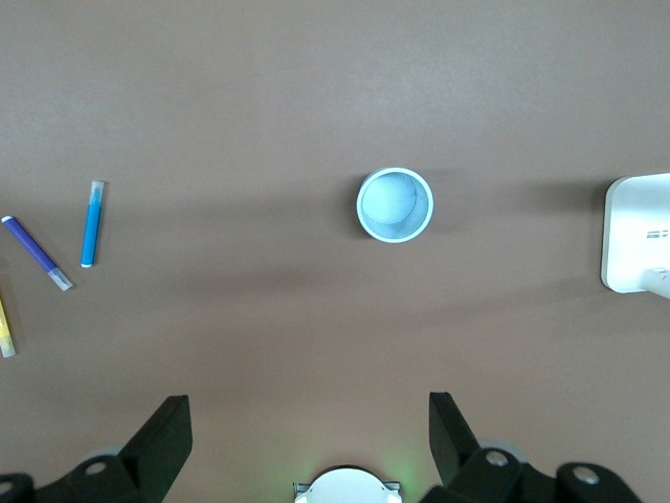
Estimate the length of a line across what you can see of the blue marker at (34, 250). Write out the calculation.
Physical size ≈ 13.0 cm
Endpoints: (5, 217), (67, 287)
Apparent size = sqrt((67 - 5)^2 + (287 - 217)^2) = 94 px
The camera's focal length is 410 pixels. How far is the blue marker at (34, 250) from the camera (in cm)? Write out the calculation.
Distance = focal length * physical size / apparent size = 410 * 13.0 / 94 = 56.7 cm
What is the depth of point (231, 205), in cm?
58.3
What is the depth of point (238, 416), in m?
0.679
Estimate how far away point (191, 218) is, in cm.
58.8
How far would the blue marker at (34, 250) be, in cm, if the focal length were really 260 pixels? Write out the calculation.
Distance = focal length * physical size / apparent size = 260 * 13.0 / 94 = 36.0 cm
